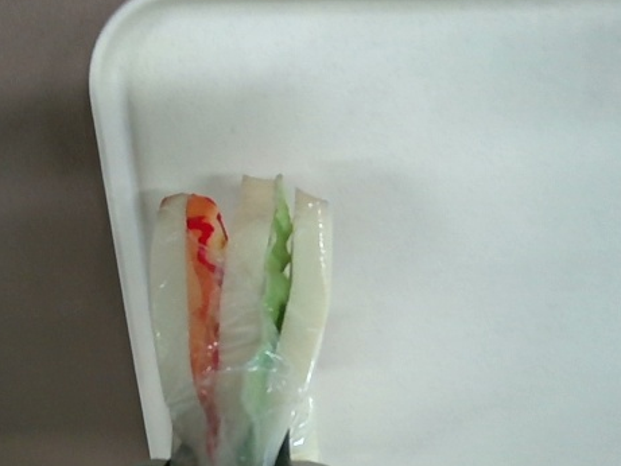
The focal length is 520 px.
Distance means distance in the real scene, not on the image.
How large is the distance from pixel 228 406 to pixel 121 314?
0.391 feet

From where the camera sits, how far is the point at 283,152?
0.206m

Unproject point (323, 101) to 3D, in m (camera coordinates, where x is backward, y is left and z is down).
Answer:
(-0.202, -0.005, -0.049)

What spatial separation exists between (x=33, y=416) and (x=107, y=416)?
0.034 m

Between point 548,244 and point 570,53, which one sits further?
point 548,244

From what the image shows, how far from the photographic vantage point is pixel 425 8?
0.197 meters

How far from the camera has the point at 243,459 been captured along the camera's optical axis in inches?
4.37

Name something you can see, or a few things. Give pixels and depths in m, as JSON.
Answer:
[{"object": "wrapped sandwich", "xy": [236, 330], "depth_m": 0.131}]

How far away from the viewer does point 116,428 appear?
23.8 cm

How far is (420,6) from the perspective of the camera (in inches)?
7.72

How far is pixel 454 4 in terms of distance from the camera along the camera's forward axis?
198 millimetres

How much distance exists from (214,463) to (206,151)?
12.4 cm

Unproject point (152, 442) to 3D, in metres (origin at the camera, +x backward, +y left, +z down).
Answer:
(-0.241, 0.076, 0.101)

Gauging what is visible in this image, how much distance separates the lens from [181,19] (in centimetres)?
18.6

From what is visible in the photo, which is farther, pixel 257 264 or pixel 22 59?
pixel 22 59

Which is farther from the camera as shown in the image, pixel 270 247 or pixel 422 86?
pixel 422 86

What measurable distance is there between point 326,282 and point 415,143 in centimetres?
8.5

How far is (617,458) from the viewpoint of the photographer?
0.921 ft
